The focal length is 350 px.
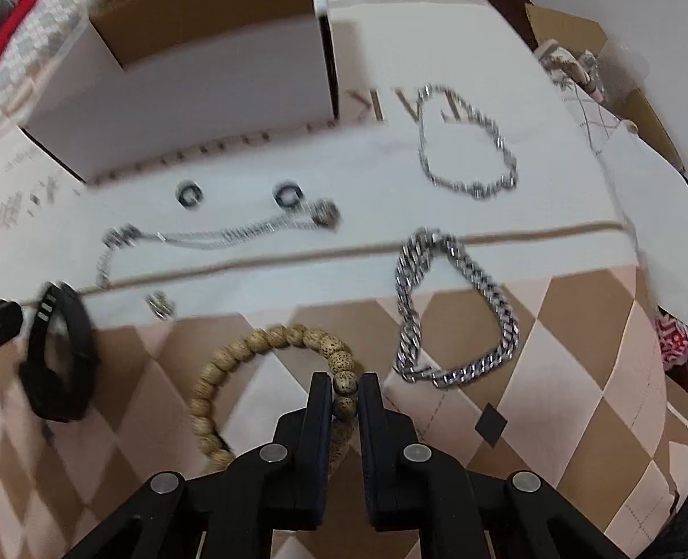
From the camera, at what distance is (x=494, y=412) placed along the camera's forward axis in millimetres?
144

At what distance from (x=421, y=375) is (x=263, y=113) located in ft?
0.539

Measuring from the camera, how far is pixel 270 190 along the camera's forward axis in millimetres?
188

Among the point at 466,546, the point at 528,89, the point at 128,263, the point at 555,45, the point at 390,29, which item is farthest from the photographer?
the point at 555,45

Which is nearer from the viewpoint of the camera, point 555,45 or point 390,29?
point 390,29

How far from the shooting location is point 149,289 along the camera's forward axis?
0.177m

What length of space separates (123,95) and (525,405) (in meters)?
0.261

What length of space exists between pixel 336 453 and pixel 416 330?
0.066 m

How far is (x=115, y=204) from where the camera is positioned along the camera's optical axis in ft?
0.651

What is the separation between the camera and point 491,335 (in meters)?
0.155

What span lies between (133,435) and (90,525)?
81 millimetres

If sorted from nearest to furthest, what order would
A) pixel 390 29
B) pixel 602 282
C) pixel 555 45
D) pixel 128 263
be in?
pixel 602 282 → pixel 128 263 → pixel 390 29 → pixel 555 45

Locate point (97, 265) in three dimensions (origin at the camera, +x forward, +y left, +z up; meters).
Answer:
(0.185, 0.156, 0.010)

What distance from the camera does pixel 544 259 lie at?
0.164 m

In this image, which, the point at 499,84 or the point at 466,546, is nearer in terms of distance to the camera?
the point at 466,546

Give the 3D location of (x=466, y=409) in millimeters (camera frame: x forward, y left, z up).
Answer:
(146, -55, -58)

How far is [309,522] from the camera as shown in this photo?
63 mm

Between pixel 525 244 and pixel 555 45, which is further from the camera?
pixel 555 45

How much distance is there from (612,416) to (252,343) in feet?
0.613

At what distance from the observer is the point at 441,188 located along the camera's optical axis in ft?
0.593

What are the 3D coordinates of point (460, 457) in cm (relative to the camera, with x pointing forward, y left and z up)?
(14.0, -5.3, -8.0)

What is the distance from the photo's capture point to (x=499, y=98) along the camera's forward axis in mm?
200

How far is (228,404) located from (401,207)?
5.13 inches
